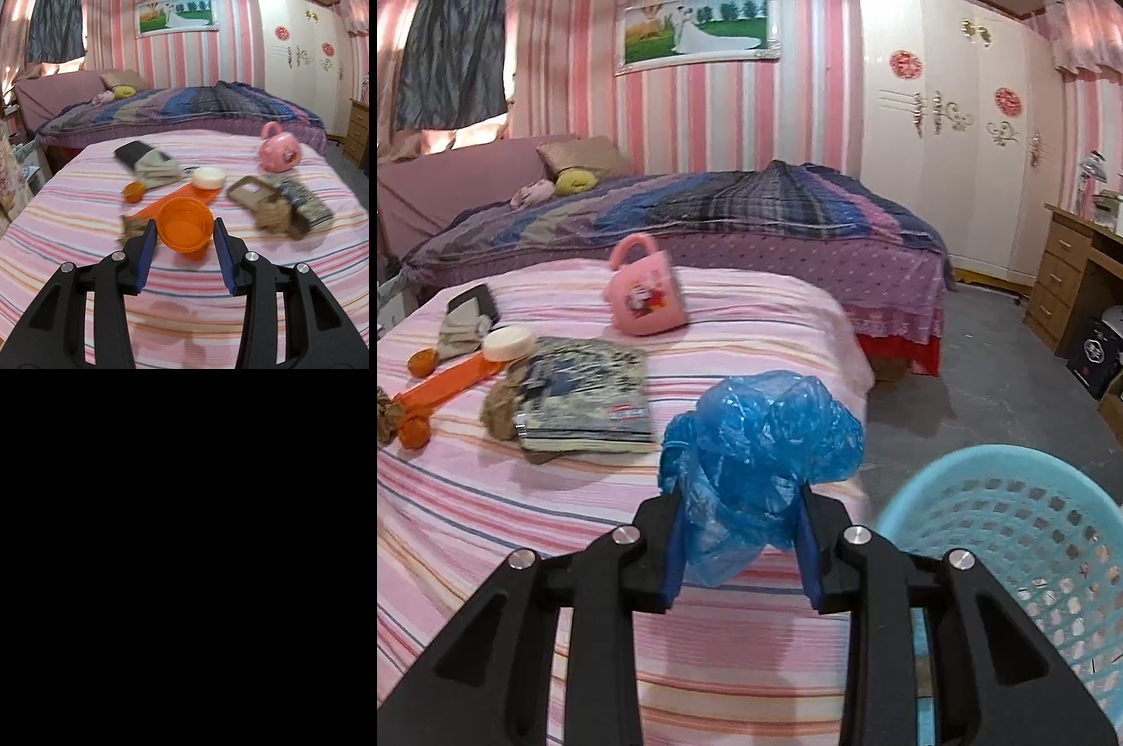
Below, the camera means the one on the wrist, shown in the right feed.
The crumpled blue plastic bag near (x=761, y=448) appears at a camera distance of 10 cm.
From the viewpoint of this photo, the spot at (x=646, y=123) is 227 cm away.
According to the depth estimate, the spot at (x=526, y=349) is 31 cm from the camera.
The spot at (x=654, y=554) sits 7 cm from the camera.
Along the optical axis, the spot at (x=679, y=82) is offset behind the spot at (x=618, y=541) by 197 cm.
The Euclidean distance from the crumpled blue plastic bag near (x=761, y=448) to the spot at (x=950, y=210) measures 243 cm.
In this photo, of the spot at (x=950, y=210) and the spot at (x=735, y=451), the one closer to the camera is the spot at (x=735, y=451).
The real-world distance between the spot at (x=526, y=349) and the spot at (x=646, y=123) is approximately 286 cm.
